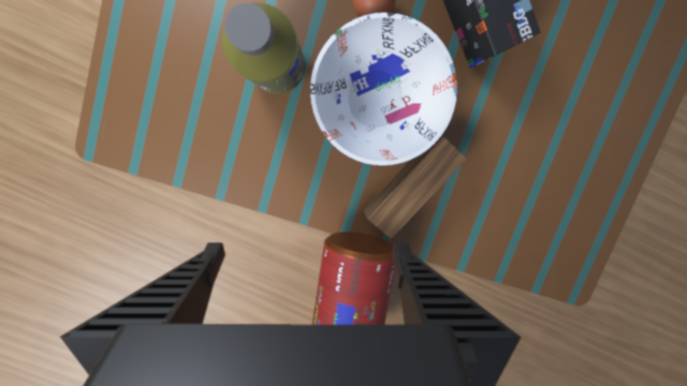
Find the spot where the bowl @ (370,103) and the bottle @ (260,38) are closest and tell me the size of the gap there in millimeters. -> 14
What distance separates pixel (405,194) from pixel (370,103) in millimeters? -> 101
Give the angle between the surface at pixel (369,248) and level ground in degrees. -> 90
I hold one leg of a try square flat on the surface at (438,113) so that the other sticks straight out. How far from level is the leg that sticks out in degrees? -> 18
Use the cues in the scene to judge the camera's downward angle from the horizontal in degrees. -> 80
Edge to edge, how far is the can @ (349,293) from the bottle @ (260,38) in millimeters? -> 149
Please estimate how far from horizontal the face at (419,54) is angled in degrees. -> 62
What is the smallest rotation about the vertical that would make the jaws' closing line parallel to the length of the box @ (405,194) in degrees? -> 49
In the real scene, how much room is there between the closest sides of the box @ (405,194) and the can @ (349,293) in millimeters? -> 7
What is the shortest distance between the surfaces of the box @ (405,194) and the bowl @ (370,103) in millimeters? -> 11
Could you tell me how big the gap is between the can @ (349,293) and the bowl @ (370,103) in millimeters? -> 79
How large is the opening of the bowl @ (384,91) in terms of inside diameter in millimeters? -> 119
